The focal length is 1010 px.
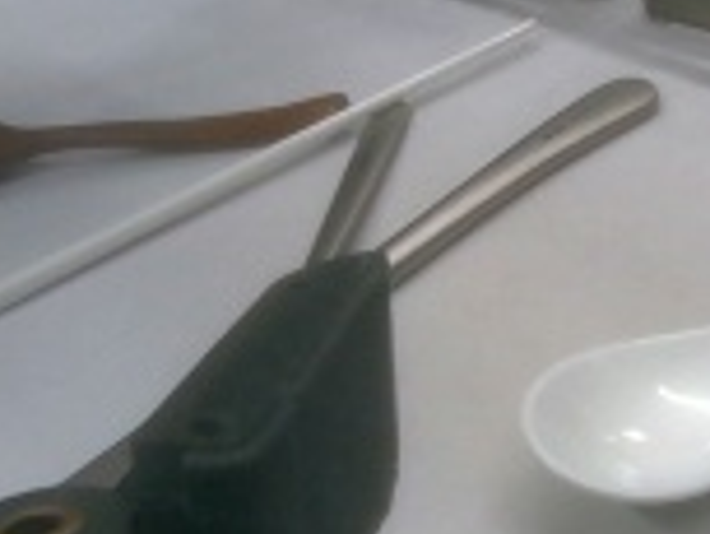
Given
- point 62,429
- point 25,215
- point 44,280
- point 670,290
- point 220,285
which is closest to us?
point 670,290

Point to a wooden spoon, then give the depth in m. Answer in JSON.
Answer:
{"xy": [11, 150], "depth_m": 0.363}

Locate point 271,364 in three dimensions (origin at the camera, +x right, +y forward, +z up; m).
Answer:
(-0.006, 0.082, -0.007)

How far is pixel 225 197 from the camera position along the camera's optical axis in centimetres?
32.3

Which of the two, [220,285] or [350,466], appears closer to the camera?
[350,466]

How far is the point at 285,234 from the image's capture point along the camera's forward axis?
298mm

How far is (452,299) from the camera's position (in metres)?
0.255

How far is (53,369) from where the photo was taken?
0.287 metres

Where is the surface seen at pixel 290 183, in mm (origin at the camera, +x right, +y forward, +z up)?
(-18, 318, 25)

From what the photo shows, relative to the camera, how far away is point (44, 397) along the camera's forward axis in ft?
0.917

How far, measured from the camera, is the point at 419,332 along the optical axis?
0.250m

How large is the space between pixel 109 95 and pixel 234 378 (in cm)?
33.3

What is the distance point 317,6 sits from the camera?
40.2 cm

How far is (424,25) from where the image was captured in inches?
14.40

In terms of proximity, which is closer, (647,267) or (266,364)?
(266,364)

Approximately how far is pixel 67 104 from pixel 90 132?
48 millimetres

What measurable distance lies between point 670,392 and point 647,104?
0.115 meters

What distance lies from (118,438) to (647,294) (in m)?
0.129
